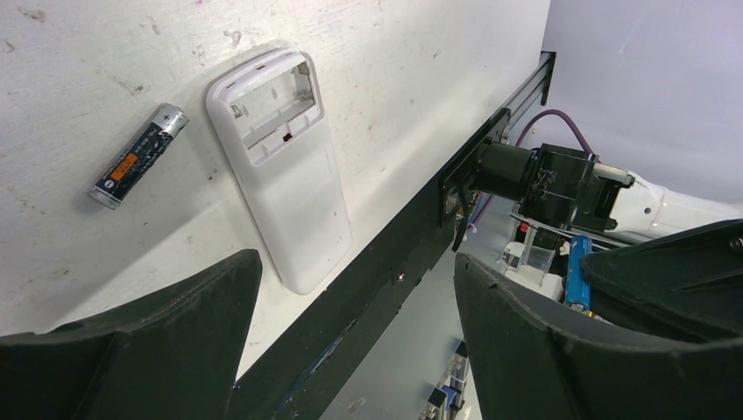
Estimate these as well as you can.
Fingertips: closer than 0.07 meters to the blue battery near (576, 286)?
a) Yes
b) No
b) No
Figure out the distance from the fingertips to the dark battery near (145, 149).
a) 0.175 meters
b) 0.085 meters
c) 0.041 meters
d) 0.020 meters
b) 0.085 meters
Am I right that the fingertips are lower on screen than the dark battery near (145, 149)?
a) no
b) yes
b) yes
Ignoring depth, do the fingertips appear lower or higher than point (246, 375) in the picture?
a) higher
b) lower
a) higher
